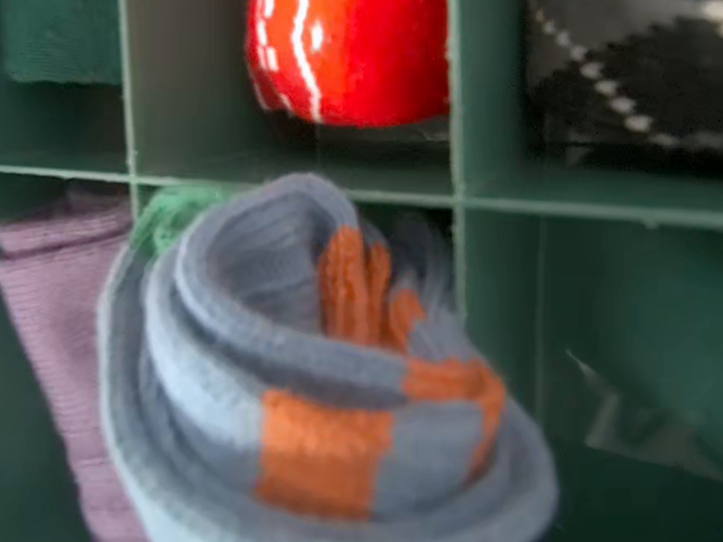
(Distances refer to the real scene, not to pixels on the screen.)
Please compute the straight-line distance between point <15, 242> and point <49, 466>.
0.059 m
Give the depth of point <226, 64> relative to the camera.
0.106 m
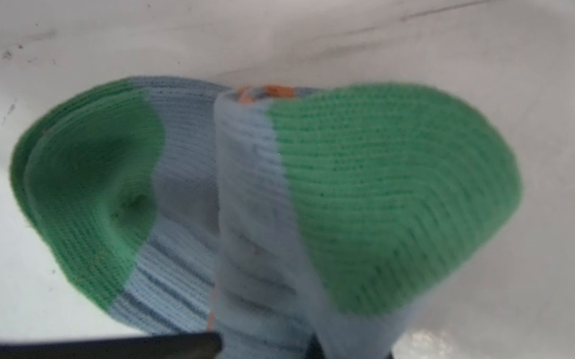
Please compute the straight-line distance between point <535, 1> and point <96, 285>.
0.156 m
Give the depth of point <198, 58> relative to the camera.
0.119 m
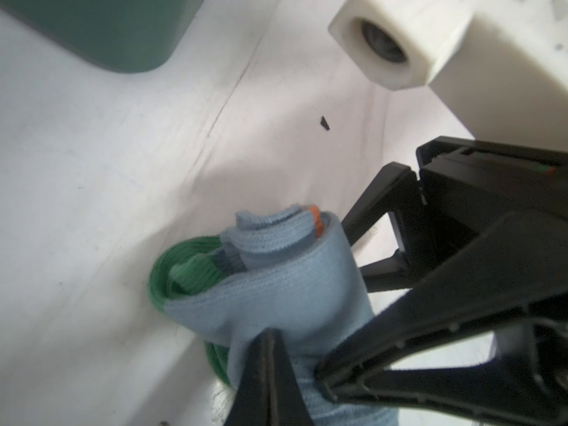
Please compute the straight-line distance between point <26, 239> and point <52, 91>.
0.054 m
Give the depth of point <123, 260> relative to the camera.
0.091 m
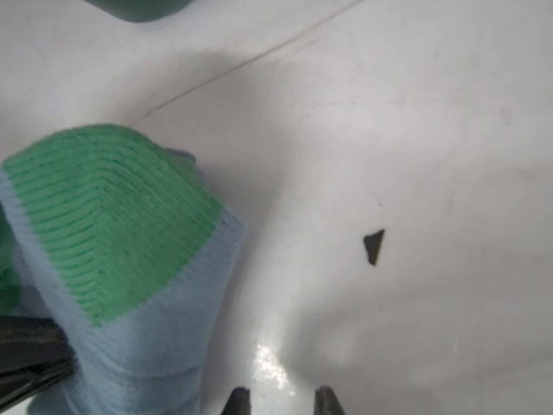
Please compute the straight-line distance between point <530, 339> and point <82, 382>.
0.128 m
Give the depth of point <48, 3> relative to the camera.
0.137 m
